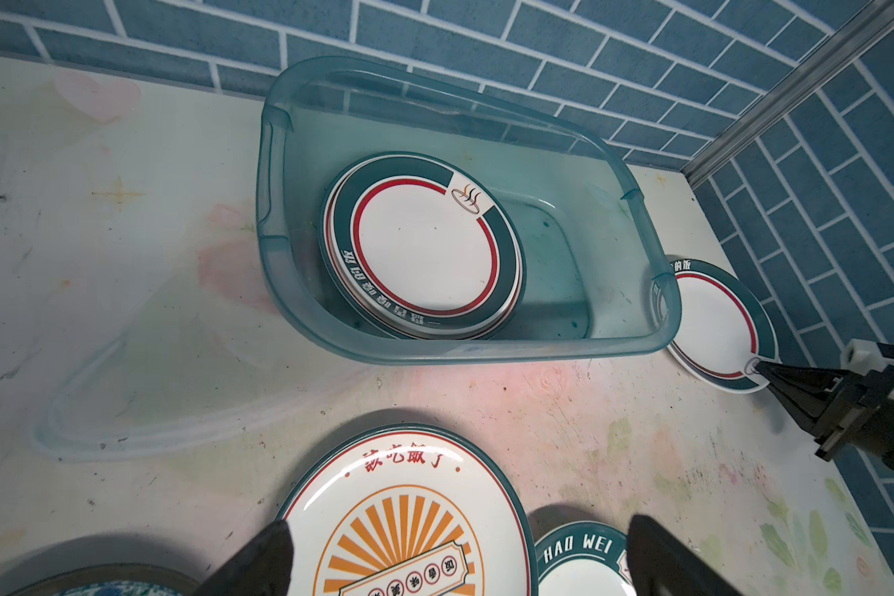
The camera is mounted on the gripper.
To center on the white plate at <405, 517>, the arm must translate left.
Looking through the camera, the white plate at <405, 517> is about 25 cm away.
